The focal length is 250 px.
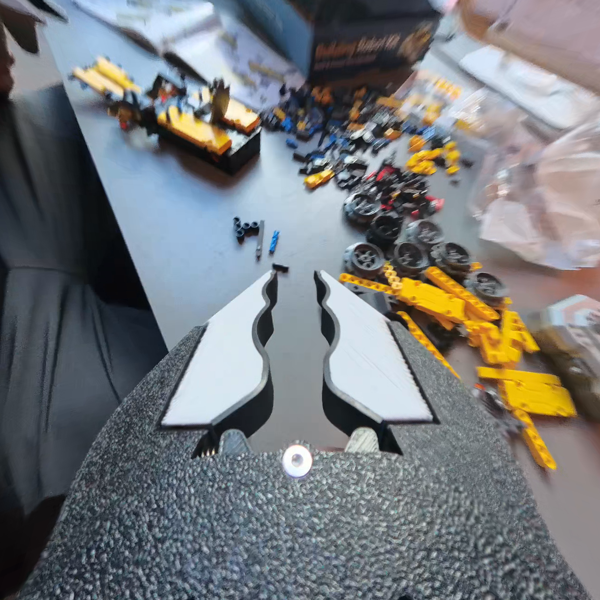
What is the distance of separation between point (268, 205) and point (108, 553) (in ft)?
0.869

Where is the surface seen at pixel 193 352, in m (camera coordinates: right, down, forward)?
(-0.035, 0.017, 0.082)

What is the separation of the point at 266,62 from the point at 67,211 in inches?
13.50

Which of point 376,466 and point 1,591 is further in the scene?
point 1,591

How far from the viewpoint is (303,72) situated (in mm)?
362

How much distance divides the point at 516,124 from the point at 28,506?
0.626 m

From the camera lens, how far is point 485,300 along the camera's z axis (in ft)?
0.760

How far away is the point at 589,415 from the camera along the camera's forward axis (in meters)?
0.212

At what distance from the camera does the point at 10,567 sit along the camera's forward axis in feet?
0.638

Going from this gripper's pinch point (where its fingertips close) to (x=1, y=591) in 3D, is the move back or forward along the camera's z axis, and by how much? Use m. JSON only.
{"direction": "forward", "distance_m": 0.049}

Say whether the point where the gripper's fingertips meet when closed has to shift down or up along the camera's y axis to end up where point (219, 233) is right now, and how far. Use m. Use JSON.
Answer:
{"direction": "up", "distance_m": 0.050}

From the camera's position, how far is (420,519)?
4.4cm

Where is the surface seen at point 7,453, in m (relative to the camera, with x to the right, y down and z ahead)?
(-0.220, 0.116, 0.190)

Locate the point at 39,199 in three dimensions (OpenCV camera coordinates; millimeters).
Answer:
(-304, -118, 294)

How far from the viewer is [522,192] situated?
288 mm

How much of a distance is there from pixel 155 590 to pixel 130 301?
1.236ft

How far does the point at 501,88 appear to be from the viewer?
0.428m

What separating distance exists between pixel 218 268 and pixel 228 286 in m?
0.020

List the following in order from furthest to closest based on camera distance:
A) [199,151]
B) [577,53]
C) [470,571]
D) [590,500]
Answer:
[577,53] → [199,151] → [590,500] → [470,571]

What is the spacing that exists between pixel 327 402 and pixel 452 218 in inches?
11.77

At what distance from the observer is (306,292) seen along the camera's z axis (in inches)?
8.99

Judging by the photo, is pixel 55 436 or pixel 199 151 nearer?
pixel 55 436

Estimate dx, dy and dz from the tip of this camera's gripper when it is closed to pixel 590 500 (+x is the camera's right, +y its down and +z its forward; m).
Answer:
(0.214, 0.161, 0.032)

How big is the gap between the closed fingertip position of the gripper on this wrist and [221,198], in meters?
0.162

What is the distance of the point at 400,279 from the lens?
24.3 cm

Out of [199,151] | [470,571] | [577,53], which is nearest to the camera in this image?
[470,571]

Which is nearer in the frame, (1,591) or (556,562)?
(556,562)
